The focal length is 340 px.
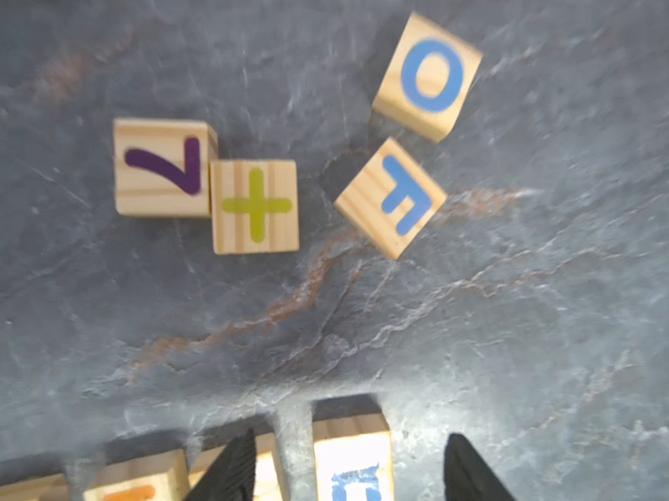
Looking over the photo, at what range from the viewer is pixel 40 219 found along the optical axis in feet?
0.412

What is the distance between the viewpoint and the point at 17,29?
0.405 ft

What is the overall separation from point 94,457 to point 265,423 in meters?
0.065

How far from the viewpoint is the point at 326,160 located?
0.442 ft

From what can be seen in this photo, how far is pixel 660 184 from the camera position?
0.150m

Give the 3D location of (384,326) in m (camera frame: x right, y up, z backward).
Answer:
(0.020, -0.029, -0.139)

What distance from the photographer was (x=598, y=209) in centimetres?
14.7

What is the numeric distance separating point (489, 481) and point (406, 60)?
12.1 cm

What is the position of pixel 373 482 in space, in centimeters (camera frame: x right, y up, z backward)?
(1.5, -8.2, -12.7)

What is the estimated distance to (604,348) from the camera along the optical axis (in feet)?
0.489

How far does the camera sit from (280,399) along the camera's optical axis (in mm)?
136

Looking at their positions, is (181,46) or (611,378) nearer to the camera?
(181,46)

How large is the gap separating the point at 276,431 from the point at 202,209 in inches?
3.36

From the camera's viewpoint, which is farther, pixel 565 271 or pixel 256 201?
pixel 565 271

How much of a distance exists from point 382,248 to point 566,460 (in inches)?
4.91

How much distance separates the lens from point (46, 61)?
0.125m

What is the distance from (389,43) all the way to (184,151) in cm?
8.6

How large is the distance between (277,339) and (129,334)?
0.181ft

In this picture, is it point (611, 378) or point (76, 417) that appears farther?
point (611, 378)

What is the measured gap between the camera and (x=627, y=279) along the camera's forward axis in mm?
149

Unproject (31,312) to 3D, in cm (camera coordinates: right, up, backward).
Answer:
(-11.1, -2.1, -12.6)
